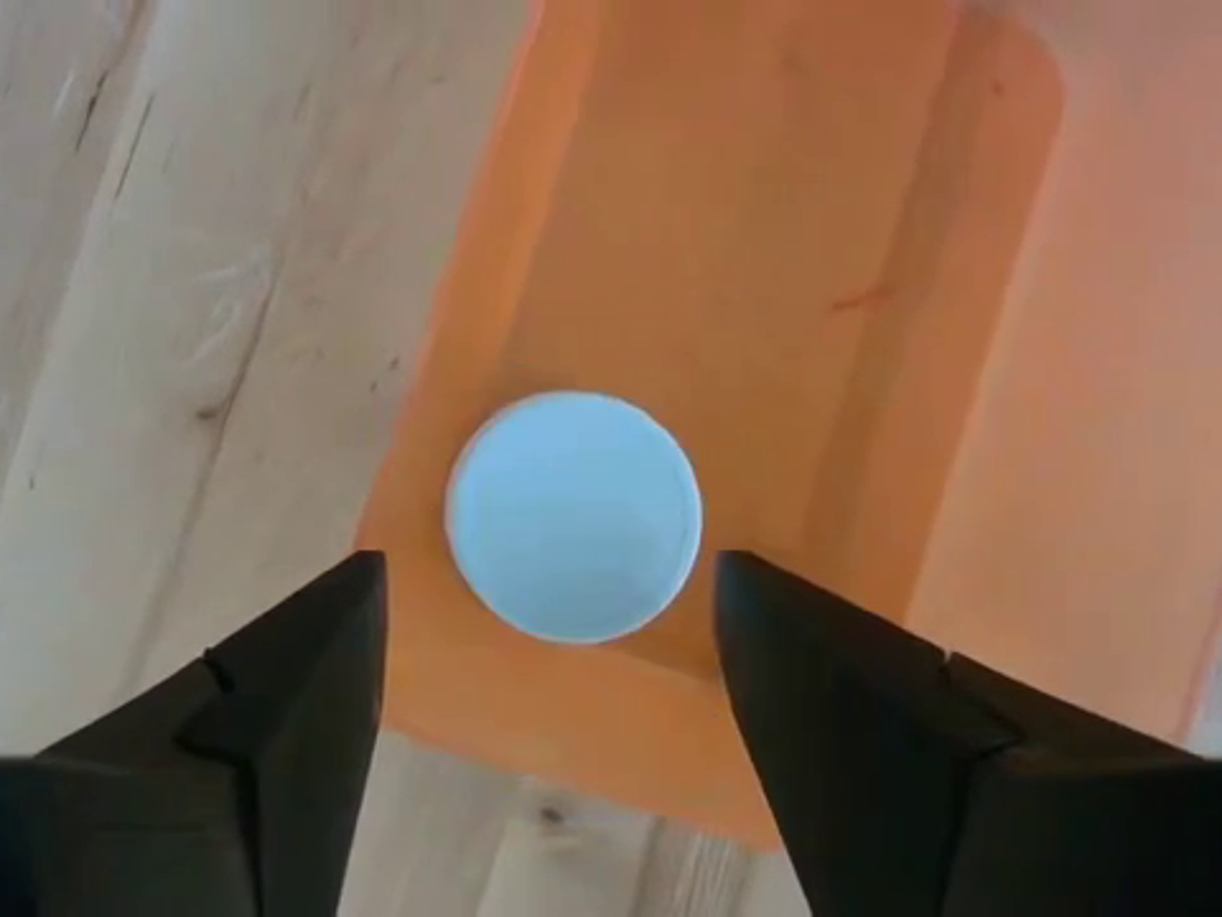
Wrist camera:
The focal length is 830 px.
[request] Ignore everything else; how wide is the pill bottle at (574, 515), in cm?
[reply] I'd estimate 3.7 centimetres.
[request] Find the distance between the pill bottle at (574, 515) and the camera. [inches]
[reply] About 4.7 inches from the camera.
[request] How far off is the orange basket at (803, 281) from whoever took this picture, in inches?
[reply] It's 7.5 inches away.
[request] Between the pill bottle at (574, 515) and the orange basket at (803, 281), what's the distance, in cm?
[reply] ~10.6 centimetres
